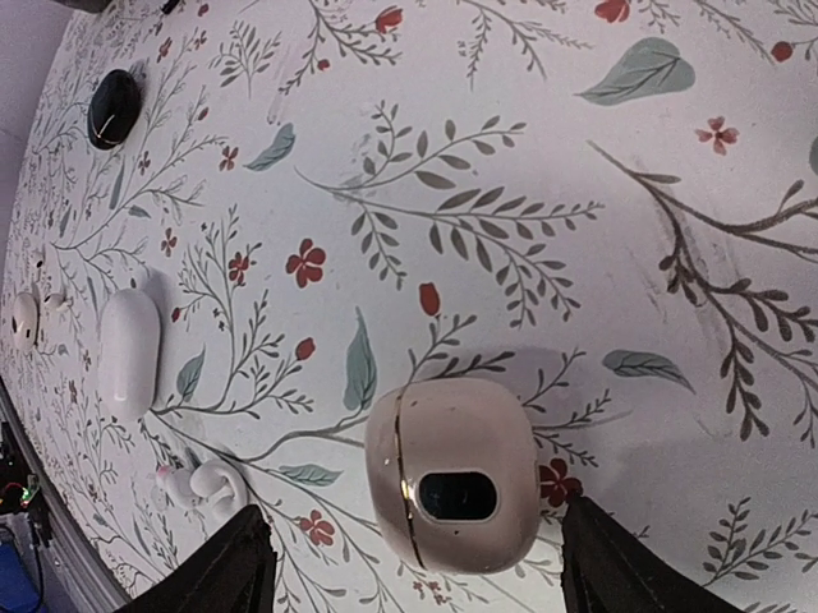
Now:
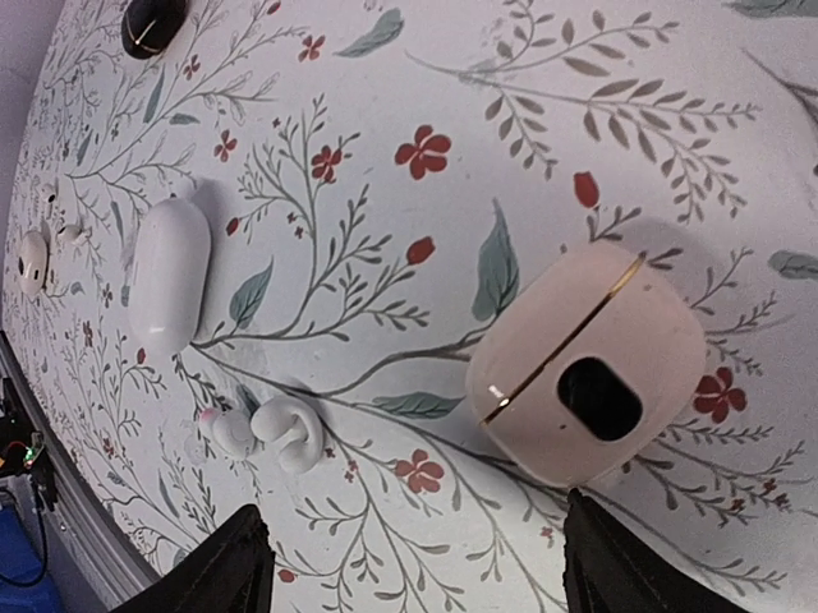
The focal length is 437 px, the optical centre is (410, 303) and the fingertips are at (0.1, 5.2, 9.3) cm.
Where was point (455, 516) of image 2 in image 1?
[347, 566]
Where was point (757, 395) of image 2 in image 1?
[593, 483]
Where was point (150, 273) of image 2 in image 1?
[112, 353]
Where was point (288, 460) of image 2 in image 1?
[219, 513]
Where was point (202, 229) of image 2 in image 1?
[152, 316]
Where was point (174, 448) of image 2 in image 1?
[143, 496]
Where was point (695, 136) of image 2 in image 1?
[532, 241]
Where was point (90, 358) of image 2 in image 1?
[75, 413]
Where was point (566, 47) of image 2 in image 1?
[419, 161]
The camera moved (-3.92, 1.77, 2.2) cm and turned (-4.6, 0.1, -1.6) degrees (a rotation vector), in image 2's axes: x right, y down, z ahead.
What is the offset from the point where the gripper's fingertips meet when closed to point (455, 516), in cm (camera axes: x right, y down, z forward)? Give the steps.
Match in image 1: (347, 566)
Lens distortion: too large to triangulate
Depth ≈ 12.1 cm
Right of the camera ≈ 1.4 cm
Down from the camera ≈ 6.4 cm
Offset = (right, down, depth) − fingertips = (1.4, 6.4, 12.1) − (0.1, 5.2, 9.3) = (1.3, 1.2, 2.8) cm
Would the fingertips close on that exact spot? no
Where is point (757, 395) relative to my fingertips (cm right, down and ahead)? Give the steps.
Match in image 1: (593, 483)
Lens distortion: too large to triangulate
Depth ≈ 8.3 cm
Right of the camera ≈ 8.6 cm
Down from the camera ≈ 2.3 cm
Offset = (right, down, depth) − fingertips = (8.6, 2.3, 8.3) − (0.1, 5.2, 9.3) = (8.5, -2.9, -1.0) cm
Would the fingertips close on that exact spot? no
